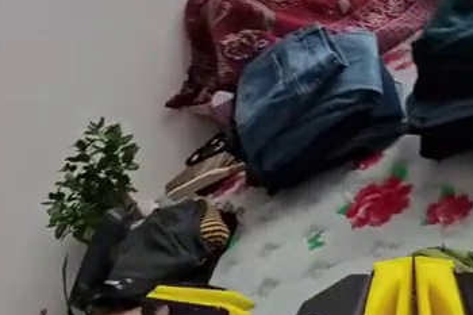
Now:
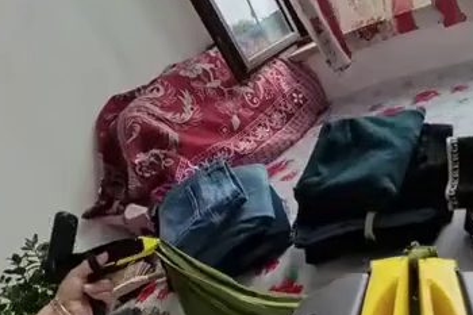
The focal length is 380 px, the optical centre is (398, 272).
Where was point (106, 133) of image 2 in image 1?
[196, 18]
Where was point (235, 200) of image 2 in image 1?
[331, 67]
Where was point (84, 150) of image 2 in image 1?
[170, 37]
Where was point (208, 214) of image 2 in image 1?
[294, 84]
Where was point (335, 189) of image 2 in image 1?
out of view
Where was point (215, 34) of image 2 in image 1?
out of view
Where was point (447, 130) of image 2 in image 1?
out of view
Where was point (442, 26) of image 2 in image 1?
out of view
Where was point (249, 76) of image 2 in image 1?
out of view
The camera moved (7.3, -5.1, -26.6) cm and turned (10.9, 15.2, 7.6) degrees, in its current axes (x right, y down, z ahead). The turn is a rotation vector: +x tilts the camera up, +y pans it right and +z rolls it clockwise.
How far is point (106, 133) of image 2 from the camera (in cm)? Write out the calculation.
Same point in image 1: (196, 18)
Lens distortion: too large to triangulate
Estimated depth: about 148.0 cm
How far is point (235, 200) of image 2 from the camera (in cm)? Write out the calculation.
Same point in image 1: (331, 67)
Lens distortion: too large to triangulate
Estimated depth: about 95.6 cm
